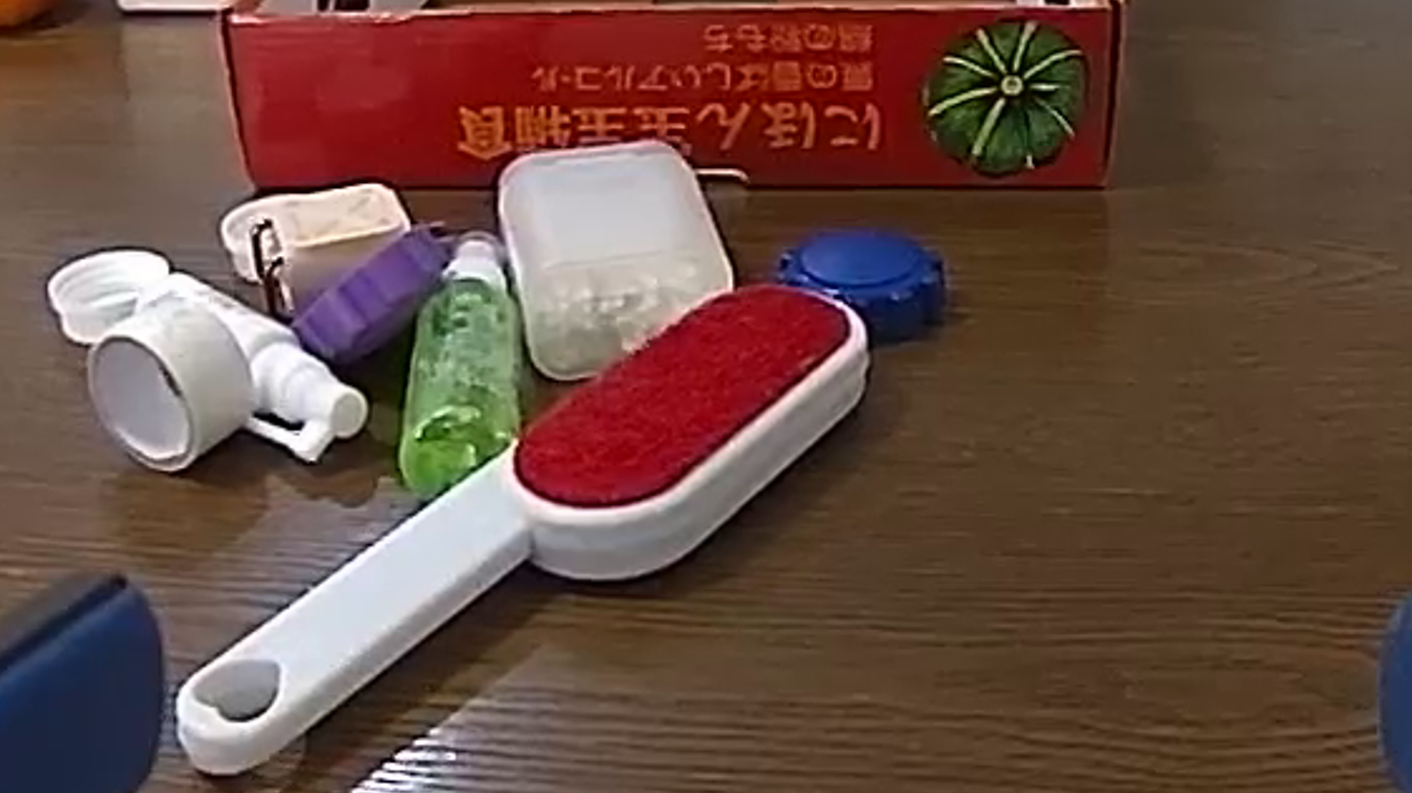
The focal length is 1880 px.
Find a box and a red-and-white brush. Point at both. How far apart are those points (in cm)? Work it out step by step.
Box: pixel (806, 21), depth ≈ 65.8 cm
Red-and-white brush: pixel (640, 464), depth ≈ 46.7 cm
Offset in the image plane ≈ 13.2 cm
Depth offset = 65.8 - 46.7 = 19.1 cm
Distance = √(offset in the image plane² + depth offset²) = √(13.2² + 19.1²) = 23.2 cm
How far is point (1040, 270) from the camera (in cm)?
62.6
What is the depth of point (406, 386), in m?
0.556
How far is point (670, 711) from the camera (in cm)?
42.2
